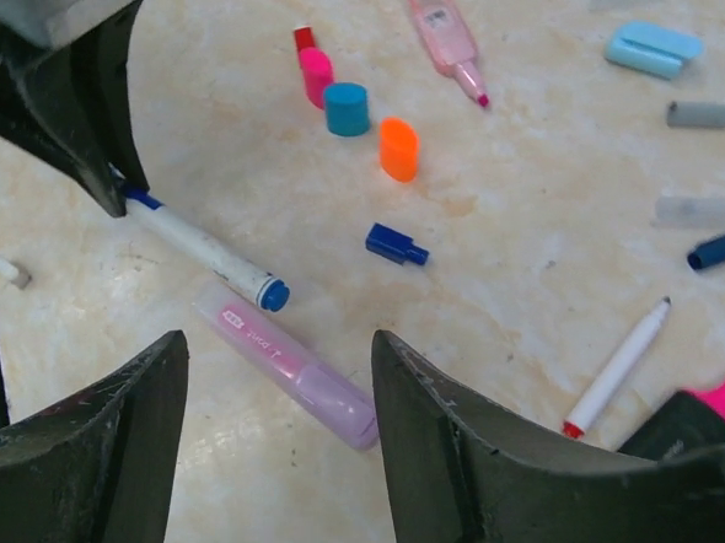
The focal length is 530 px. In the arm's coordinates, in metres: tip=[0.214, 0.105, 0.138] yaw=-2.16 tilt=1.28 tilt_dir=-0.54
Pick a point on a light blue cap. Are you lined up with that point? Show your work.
Light blue cap: at (646, 48)
Where the gripper would land, going straight down: (318, 411)
Offset right in the picture ≈ 0.193 m
Offset up in the picture ≈ 0.197 m
Picture right, in the arm's axes = (cos(yaw), sin(yaw)) = (cos(-2.16), sin(-2.16)) = (-0.556, -0.831)
Picture up, in the arm's axes = (-sin(yaw), cos(yaw)) = (0.831, -0.556)
Move = offset right × picture right + offset up × picture up = 0.193 × (-0.556, -0.831) + 0.197 × (0.831, -0.556) = (0.056, -0.270) m
New position = tip + move = (0.214, 0.105) + (0.056, -0.270) = (0.270, -0.165) m
Length of the move = √(0.056² + (-0.270)²) = 0.276 m
Lined up (within 0.02 m)? 0.276 ≥ 0.02, so no
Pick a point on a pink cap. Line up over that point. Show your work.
Pink cap: at (317, 70)
Where the gripper would land, going straight down: (318, 411)
Offset right in the picture ≈ 0.004 m
Offset up in the picture ≈ 0.192 m
Picture right, in the arm's axes = (cos(yaw), sin(yaw)) = (cos(-2.16), sin(-2.16)) = (-0.556, -0.831)
Picture up, in the arm's axes = (-sin(yaw), cos(yaw)) = (0.831, -0.556)
Move = offset right × picture right + offset up × picture up = 0.004 × (-0.556, -0.831) + 0.192 × (0.831, -0.556) = (0.157, -0.110) m
New position = tip + move = (0.214, 0.105) + (0.157, -0.110) = (0.371, -0.005) m
Length of the move = √(0.157² + (-0.110)²) = 0.192 m
Lined up before the move (within 0.02 m)? 0.192 ≥ 0.02, so no
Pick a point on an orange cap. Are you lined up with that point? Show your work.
Orange cap: at (399, 144)
Where the gripper would land, going straight down: (318, 411)
Offset right in the picture ≈ 0.047 m
Offset up in the picture ≈ 0.136 m
Picture right, in the arm's axes = (cos(yaw), sin(yaw)) = (cos(-2.16), sin(-2.16)) = (-0.556, -0.831)
Picture up, in the arm's axes = (-sin(yaw), cos(yaw)) = (0.831, -0.556)
Move = offset right × picture right + offset up × picture up = 0.047 × (-0.556, -0.831) + 0.136 × (0.831, -0.556) = (0.087, -0.115) m
New position = tip + move = (0.214, 0.105) + (0.087, -0.115) = (0.301, -0.010) m
Length of the move = √(0.087² + (-0.115)²) = 0.144 m
Lined up (within 0.02 m)? 0.144 ≥ 0.02, so no
